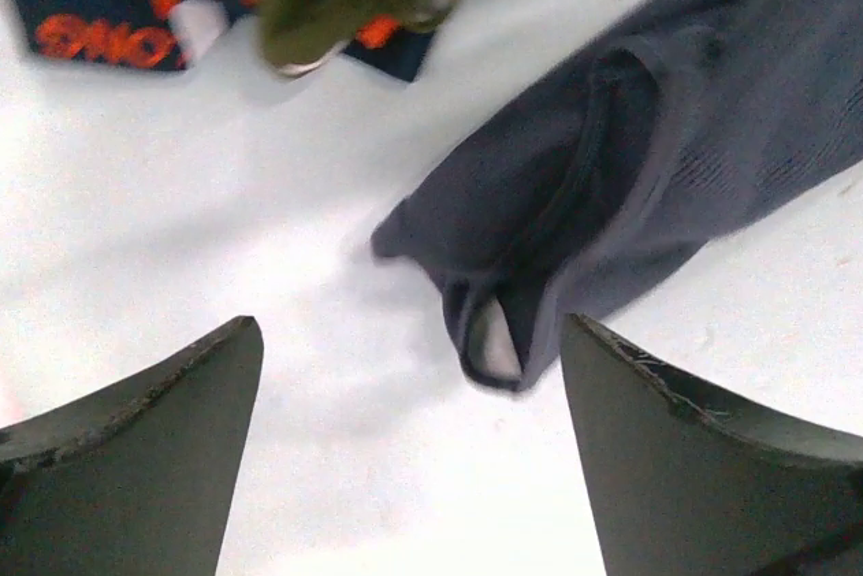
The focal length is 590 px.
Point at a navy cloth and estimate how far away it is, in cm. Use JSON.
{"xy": [810, 43], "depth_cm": 17.2}
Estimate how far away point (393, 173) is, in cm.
26.0
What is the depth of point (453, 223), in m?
0.235
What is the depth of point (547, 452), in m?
0.261
